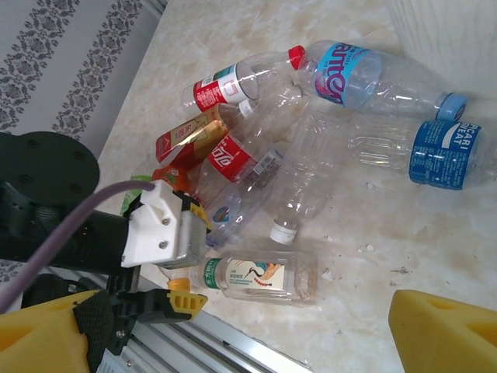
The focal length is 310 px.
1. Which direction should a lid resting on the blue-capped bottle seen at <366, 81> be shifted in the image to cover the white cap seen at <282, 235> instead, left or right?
left
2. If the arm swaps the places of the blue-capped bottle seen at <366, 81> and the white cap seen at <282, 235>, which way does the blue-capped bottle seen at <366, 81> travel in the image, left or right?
left
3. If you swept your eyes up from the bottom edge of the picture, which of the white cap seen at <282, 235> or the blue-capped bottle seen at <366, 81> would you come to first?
the white cap
